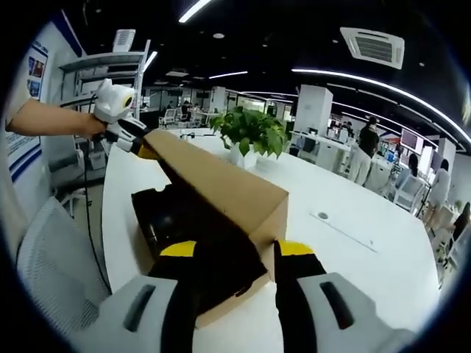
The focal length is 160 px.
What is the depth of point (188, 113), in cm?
567.2
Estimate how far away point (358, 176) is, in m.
2.044
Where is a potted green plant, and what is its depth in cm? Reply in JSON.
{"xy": [254, 132], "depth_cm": 65.1}
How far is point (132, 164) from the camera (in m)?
0.642
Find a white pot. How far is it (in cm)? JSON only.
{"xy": [247, 162], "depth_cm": 75.6}
